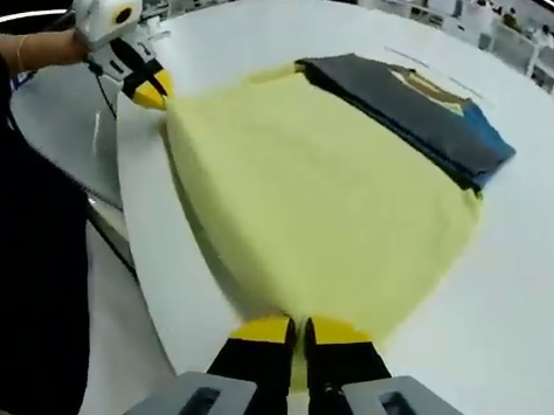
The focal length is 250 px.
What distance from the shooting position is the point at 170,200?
0.711ft

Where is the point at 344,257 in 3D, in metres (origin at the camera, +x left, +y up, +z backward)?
(-0.046, -0.035, -0.163)

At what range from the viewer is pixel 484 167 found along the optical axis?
184 mm

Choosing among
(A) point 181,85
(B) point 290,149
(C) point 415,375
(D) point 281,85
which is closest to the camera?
(C) point 415,375

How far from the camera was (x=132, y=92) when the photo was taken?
9.11 inches

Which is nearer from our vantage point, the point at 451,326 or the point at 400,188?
the point at 451,326

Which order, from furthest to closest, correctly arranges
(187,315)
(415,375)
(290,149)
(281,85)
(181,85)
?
(181,85), (281,85), (290,149), (187,315), (415,375)

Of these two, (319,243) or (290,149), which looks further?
(290,149)

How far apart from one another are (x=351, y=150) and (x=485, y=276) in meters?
0.167

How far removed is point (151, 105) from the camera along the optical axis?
25.0cm

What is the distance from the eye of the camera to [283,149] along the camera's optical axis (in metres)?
0.234

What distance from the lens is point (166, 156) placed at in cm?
25.5

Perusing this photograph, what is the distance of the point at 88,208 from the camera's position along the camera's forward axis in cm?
19.4

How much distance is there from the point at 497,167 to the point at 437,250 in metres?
0.146

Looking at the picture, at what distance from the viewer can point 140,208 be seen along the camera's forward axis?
0.216 meters

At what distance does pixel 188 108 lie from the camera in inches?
10.33

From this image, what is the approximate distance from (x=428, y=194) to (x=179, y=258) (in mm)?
213

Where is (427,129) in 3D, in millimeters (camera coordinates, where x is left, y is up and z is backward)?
(-167, 87, -231)

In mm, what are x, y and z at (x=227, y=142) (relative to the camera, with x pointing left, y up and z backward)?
(50, 65, -238)

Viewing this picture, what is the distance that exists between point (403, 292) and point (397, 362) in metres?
0.048

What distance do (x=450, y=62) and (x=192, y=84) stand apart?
22.46 inches

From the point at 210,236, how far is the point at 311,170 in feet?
0.336

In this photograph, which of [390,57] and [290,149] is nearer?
[290,149]
